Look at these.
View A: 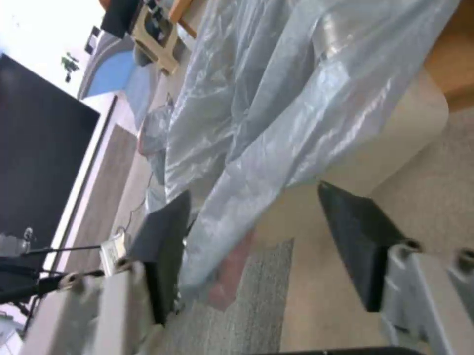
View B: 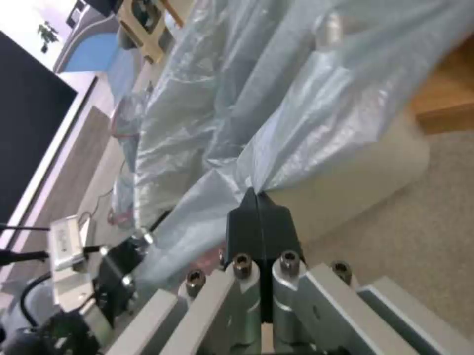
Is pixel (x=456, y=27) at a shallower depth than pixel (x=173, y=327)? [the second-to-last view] yes
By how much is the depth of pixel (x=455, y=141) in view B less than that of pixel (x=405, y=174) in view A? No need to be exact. 63 millimetres
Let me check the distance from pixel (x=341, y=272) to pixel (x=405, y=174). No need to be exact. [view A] approx. 188 millimetres
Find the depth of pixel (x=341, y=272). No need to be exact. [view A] approx. 481 millimetres
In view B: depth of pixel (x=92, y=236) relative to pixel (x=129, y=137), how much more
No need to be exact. approx. 502 millimetres
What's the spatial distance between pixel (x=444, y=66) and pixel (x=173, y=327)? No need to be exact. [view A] approx. 943 millimetres
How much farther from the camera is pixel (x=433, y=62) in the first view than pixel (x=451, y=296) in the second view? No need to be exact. 93 millimetres
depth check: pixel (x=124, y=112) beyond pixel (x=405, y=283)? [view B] yes
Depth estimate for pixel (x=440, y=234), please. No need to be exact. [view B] approx. 365 millimetres
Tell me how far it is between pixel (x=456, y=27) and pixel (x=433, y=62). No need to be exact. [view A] approx. 50 millimetres
